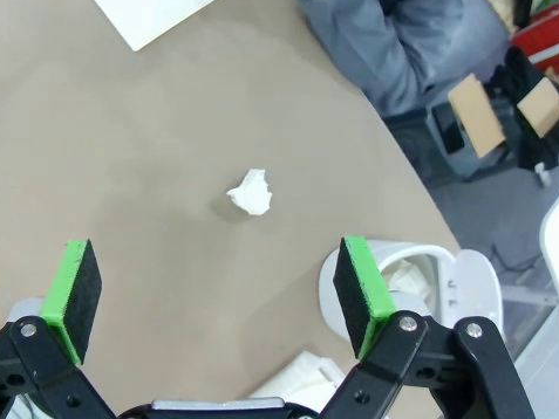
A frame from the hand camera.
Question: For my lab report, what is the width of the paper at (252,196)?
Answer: 0.043 metres

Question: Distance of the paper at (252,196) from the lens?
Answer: 0.505 metres

